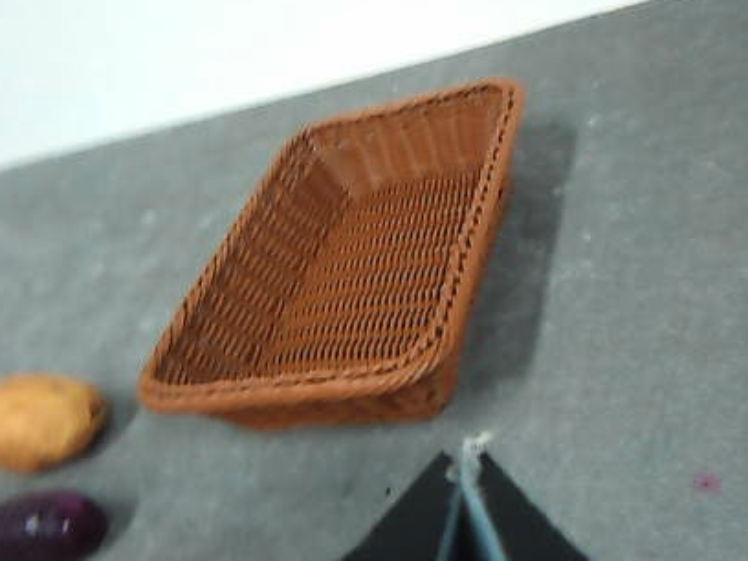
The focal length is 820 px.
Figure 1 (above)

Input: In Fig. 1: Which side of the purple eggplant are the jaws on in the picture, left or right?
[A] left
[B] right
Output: B
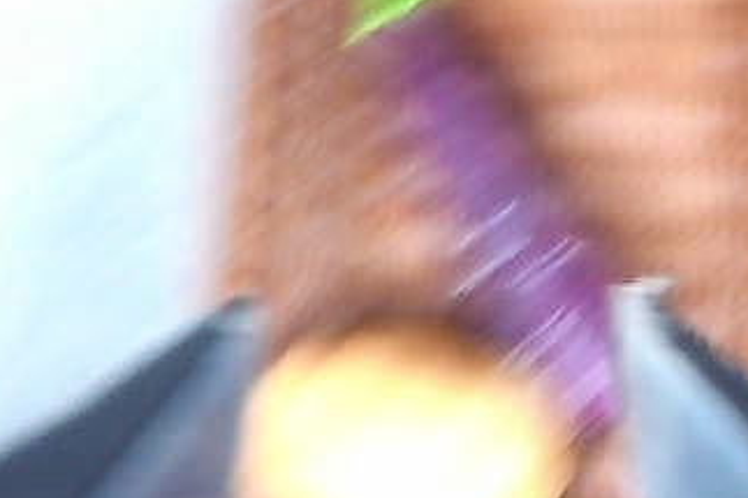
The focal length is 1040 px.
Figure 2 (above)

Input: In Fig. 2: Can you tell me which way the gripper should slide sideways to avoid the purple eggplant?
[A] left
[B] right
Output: A
